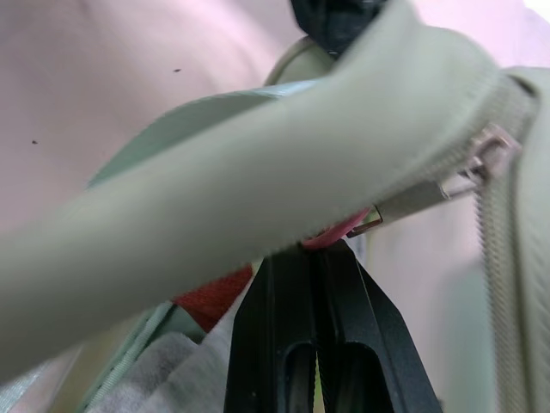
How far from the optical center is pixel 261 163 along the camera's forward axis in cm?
5.7

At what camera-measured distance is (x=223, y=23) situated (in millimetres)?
259

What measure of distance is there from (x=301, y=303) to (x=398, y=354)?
0.019 metres

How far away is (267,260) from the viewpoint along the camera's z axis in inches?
2.91

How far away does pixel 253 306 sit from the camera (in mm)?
67

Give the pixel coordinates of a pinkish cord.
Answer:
(340, 231)

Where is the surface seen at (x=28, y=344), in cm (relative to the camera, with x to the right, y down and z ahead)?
(-4.7, 2.7, 6.5)

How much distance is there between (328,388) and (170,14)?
0.870 feet

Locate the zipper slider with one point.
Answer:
[481,160]

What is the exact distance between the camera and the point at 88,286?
0.188 ft

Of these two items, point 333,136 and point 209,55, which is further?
point 209,55

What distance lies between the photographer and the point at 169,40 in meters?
0.238

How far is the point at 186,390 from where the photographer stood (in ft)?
0.311

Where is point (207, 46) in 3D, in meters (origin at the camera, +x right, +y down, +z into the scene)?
(-0.047, -0.117, 0.247)

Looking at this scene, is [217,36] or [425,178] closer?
[425,178]

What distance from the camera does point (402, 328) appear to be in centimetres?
6.3

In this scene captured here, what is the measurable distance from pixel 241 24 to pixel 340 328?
10.39 inches

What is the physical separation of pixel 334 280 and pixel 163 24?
0.242 meters

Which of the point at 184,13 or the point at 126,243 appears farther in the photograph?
the point at 184,13
